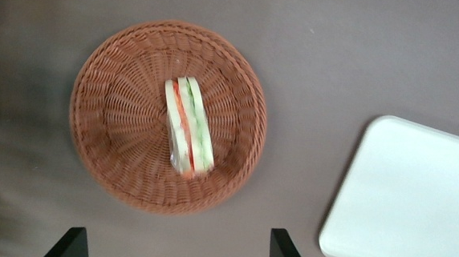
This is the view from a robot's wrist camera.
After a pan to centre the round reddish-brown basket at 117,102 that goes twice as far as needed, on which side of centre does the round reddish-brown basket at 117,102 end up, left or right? right
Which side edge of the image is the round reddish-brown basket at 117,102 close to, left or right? left
